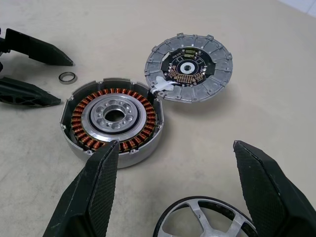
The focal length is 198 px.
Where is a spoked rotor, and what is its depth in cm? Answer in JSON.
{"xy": [205, 220], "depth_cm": 13.4}
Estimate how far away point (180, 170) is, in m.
0.175
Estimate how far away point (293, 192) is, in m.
0.067
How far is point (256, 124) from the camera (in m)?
0.214
